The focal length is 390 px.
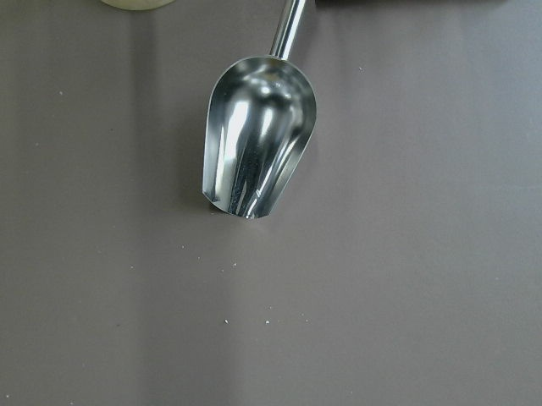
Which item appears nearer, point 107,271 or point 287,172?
point 287,172

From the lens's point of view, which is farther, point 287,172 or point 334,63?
point 334,63

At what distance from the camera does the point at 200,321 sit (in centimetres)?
38.0

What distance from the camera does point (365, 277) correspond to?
1.232 ft

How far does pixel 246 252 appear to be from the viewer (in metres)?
0.38

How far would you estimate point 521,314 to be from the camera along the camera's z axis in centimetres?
36.8

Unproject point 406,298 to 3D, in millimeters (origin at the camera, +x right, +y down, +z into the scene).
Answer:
(128, 92, 373)

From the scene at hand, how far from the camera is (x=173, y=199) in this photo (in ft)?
1.27

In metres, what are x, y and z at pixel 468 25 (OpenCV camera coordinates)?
(0.193, -0.173, 0.383)

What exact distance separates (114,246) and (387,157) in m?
0.28

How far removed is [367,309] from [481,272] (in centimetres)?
11.4

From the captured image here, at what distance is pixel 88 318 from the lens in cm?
38.5

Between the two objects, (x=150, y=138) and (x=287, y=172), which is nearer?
(x=287, y=172)

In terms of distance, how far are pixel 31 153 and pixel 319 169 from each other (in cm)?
29.0

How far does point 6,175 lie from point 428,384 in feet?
1.51

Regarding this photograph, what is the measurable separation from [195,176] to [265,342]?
0.577ft

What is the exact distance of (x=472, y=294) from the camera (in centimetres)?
37.0

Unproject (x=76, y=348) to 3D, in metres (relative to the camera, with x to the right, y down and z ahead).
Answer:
(-0.192, 0.145, 0.384)

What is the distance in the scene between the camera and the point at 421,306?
372mm

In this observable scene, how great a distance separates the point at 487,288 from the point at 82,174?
1.340 ft

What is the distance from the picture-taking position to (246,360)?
0.38m
